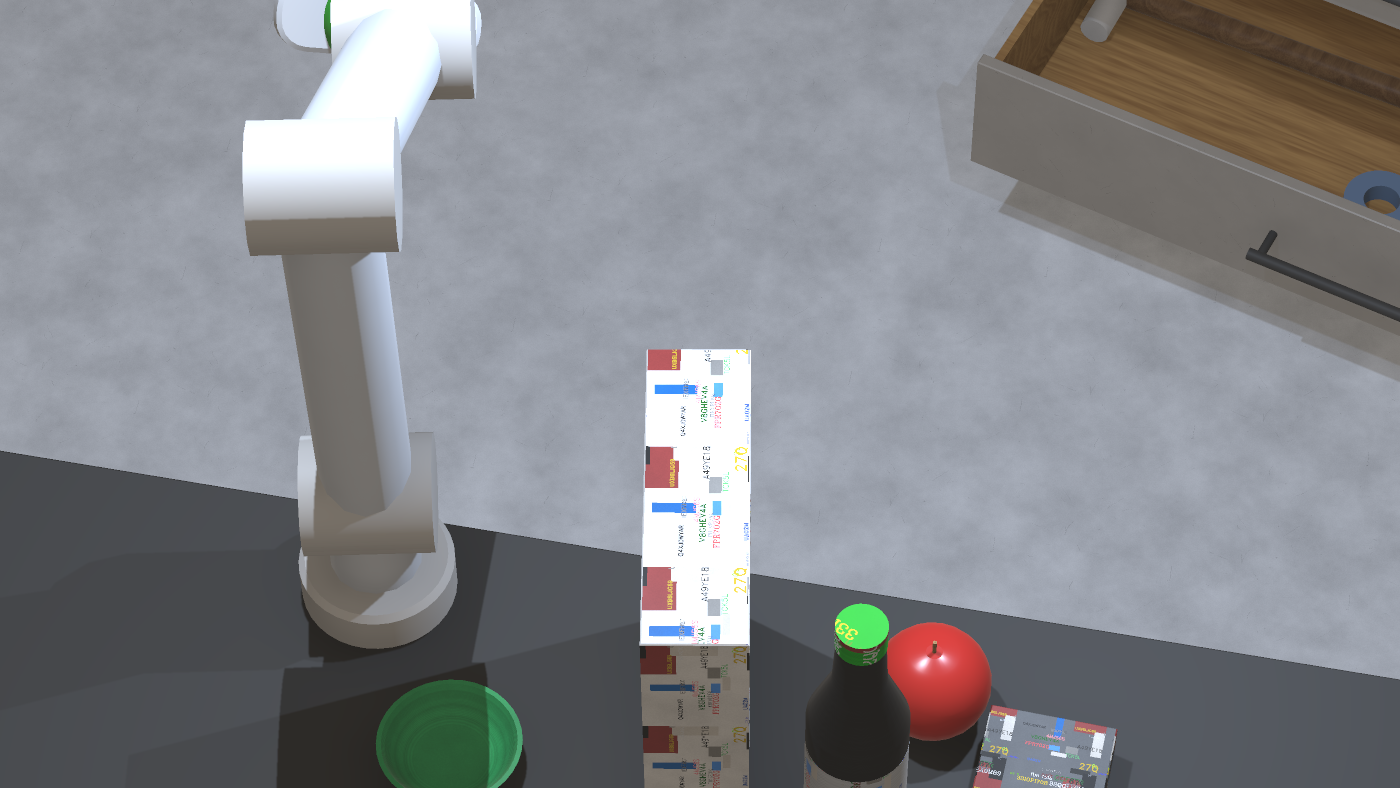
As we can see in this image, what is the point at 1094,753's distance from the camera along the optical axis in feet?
8.214

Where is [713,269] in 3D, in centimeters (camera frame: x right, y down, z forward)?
(1.2, -11.4, 384.5)

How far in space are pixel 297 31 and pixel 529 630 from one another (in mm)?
394

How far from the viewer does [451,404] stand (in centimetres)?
375.6

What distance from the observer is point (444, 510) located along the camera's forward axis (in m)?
3.687

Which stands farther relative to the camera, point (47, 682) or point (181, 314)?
point (181, 314)

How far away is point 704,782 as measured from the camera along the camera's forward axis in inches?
93.37

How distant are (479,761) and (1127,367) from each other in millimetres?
1367

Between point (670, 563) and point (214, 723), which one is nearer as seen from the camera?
point (670, 563)

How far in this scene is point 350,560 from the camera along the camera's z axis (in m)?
2.546

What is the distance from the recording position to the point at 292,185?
2.209 metres

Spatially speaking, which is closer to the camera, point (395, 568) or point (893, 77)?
point (395, 568)

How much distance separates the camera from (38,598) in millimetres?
2611

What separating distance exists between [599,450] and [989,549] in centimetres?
35.8

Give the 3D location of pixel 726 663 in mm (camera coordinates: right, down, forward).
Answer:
(14, 146, 2272)

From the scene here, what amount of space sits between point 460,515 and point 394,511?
1.186 metres

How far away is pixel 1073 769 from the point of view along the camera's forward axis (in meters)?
2.497

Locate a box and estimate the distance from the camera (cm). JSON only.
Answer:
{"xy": [696, 569], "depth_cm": 228.7}
